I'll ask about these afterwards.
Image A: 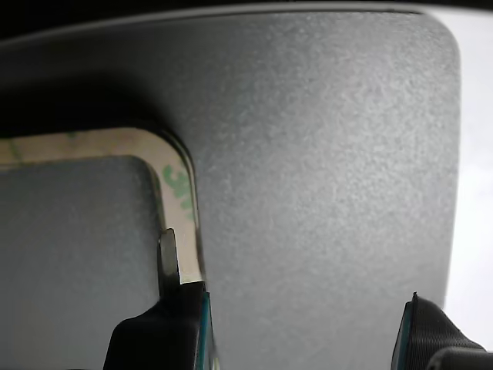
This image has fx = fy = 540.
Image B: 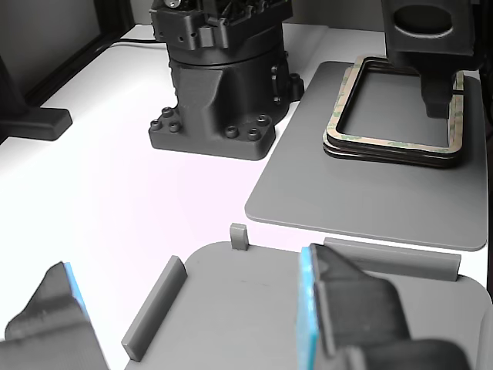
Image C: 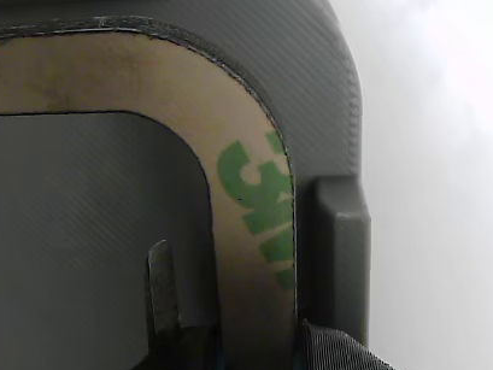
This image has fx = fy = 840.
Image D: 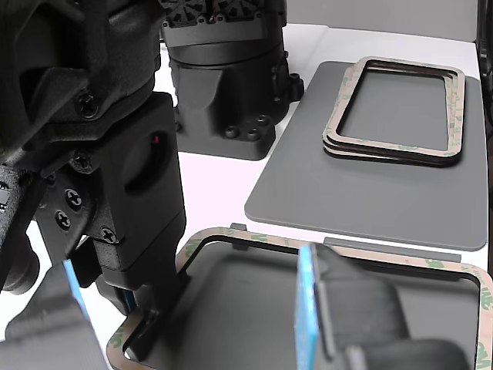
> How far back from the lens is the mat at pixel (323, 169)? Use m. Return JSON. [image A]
{"answer_m": 0.217}
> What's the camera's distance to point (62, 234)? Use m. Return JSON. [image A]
{"answer_m": 0.226}
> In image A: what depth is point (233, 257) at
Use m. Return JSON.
{"answer_m": 0.232}
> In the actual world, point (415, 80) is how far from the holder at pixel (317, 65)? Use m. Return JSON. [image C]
{"answer_m": 0.060}
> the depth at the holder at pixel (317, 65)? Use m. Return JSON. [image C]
{"answer_m": 0.151}
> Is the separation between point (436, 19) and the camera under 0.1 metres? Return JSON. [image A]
{"answer": false}
